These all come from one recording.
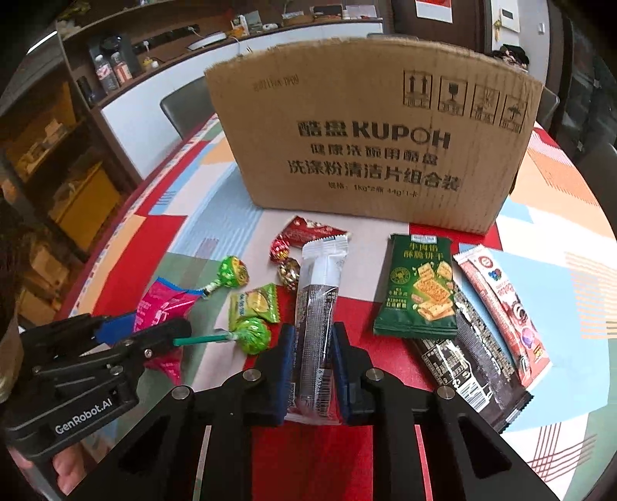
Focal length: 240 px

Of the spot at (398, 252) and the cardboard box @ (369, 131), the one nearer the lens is the cardboard box @ (369, 131).
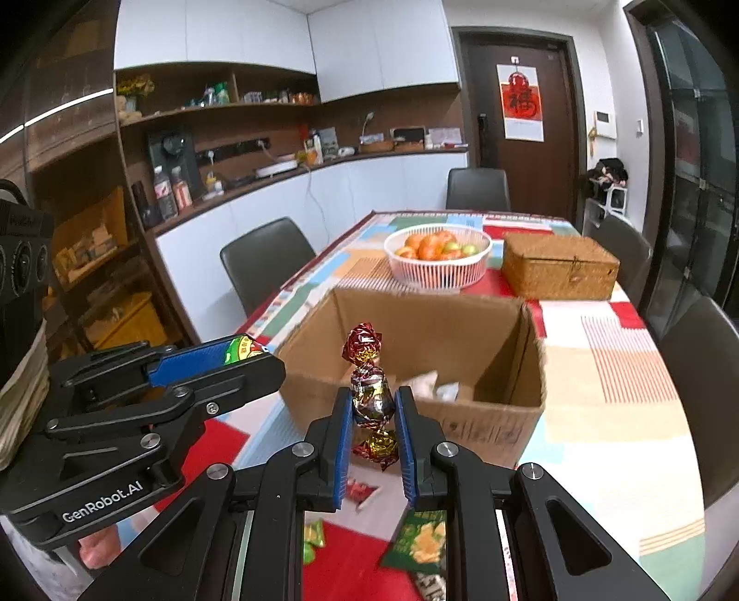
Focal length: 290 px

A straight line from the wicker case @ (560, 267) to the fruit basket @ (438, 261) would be 256 mm long.
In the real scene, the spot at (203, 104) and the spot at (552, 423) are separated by 1845 mm, point to point.
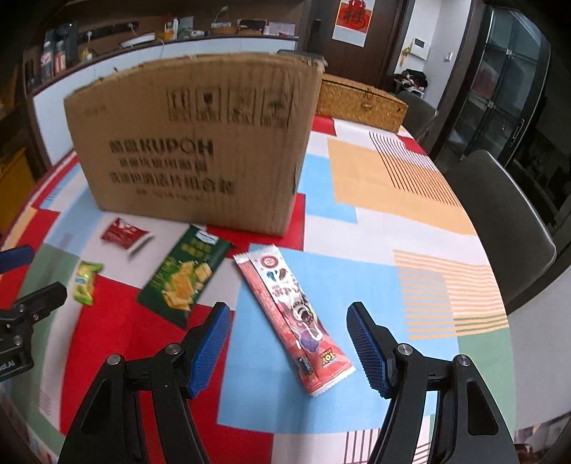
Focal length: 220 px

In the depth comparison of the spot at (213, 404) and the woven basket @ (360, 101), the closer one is the spot at (213, 404).
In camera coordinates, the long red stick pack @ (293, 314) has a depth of 154 mm.
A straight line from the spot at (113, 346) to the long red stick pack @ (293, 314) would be 150 mm long.
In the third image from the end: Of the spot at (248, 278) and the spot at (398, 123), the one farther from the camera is the spot at (248, 278).
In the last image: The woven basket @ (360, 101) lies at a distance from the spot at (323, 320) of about 496 mm.
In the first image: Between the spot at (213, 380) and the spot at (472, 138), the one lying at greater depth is the spot at (213, 380).
